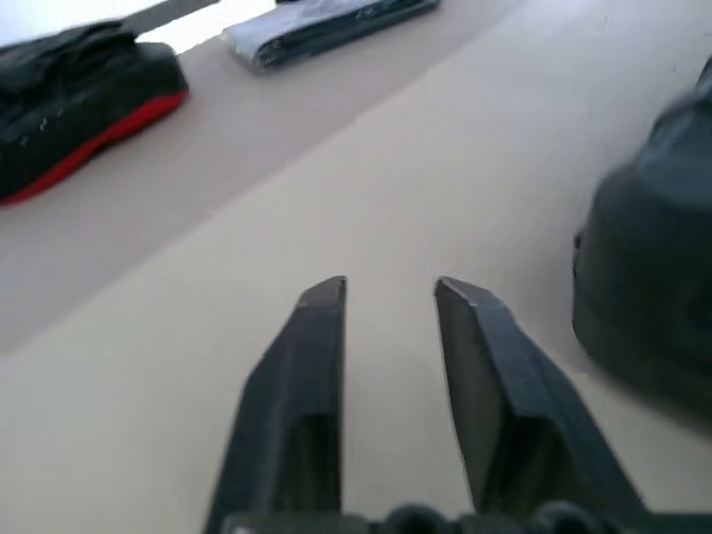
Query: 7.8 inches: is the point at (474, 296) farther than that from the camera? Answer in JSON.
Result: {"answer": false}
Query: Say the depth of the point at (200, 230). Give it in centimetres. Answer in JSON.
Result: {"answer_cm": 23.6}
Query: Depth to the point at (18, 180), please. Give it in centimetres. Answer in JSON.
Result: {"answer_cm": 32.3}
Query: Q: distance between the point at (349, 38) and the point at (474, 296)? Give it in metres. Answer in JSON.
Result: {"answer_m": 0.412}
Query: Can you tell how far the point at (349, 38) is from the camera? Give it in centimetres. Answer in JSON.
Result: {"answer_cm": 42.4}
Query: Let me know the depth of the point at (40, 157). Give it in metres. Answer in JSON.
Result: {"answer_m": 0.324}
